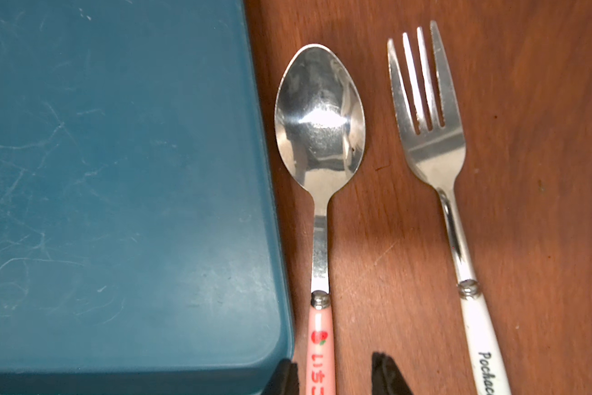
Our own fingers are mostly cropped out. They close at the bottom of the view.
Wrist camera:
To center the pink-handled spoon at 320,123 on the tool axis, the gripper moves 0.008 m left and 0.063 m up.
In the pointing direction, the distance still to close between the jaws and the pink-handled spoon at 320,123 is 0.046 m.
